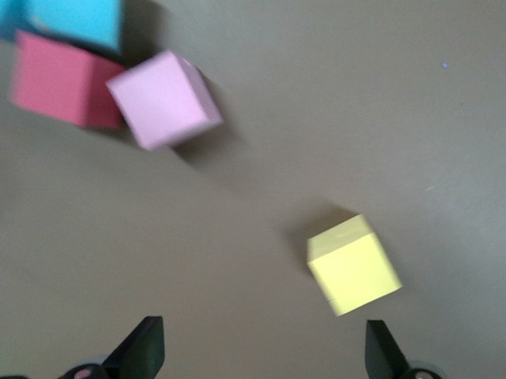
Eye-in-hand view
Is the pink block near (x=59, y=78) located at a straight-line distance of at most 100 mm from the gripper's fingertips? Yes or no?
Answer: no
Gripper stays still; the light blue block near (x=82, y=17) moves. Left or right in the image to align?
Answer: right
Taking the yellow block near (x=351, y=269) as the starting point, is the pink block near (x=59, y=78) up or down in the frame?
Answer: up
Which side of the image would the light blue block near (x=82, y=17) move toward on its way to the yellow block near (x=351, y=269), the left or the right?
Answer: right
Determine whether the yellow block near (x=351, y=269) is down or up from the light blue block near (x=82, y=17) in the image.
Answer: down
